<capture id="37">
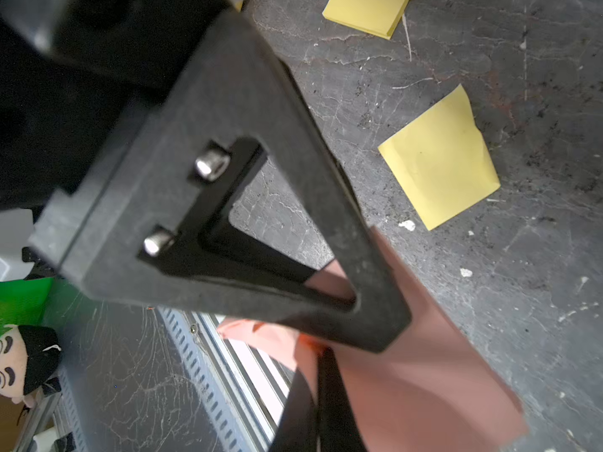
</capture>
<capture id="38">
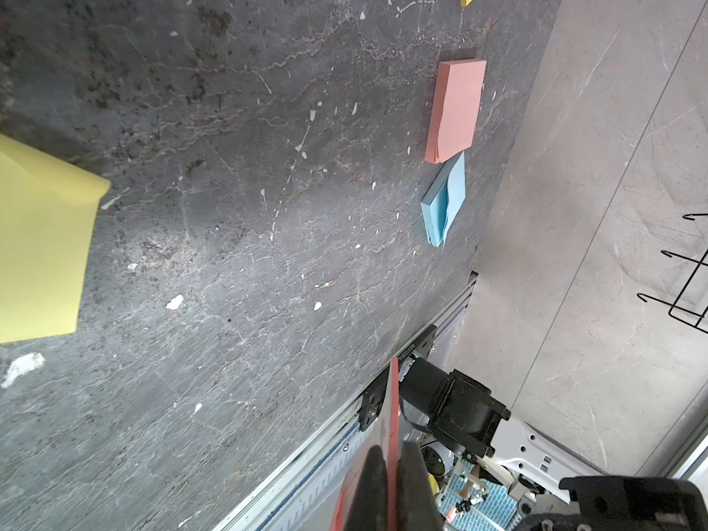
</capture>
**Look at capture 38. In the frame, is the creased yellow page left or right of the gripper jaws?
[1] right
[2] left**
[2] left

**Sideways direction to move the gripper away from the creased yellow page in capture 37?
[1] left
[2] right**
[1] left

